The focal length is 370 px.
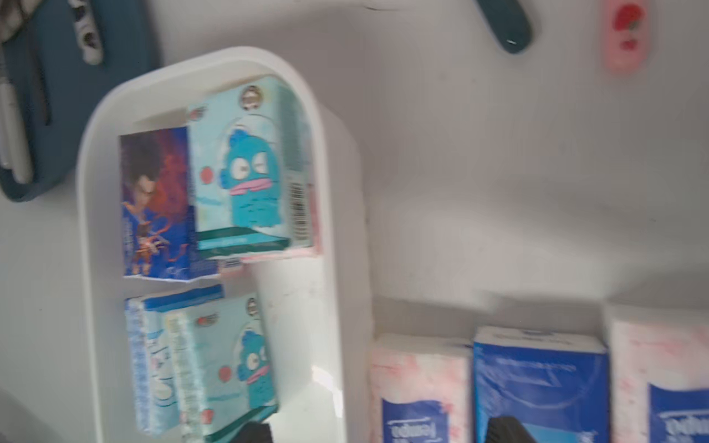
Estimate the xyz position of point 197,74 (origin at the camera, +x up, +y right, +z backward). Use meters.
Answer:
(0.065, -0.074, -0.172)

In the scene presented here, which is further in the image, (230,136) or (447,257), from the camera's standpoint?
(447,257)

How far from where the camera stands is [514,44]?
16.8 centimetres

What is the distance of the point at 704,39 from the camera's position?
146mm

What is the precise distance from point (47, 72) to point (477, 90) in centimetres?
36.6

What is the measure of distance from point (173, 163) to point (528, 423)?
7.77 inches

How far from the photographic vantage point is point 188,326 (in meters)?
0.19

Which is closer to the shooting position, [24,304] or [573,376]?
[573,376]

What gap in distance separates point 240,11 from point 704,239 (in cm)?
26.0

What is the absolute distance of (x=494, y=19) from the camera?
167mm

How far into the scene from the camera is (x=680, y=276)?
155 millimetres

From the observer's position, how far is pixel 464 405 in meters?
0.17

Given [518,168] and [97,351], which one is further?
[97,351]

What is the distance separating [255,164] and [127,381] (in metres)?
0.16

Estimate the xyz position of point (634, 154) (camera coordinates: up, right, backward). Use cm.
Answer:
(2.6, 11.6, -15.9)

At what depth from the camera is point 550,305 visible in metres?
0.18

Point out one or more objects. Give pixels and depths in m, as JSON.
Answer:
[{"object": "blue cartoon packet", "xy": [156, 200], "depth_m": 0.191}, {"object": "teal packet", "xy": [239, 171], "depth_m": 0.167}]

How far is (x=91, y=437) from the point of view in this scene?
1.045 ft
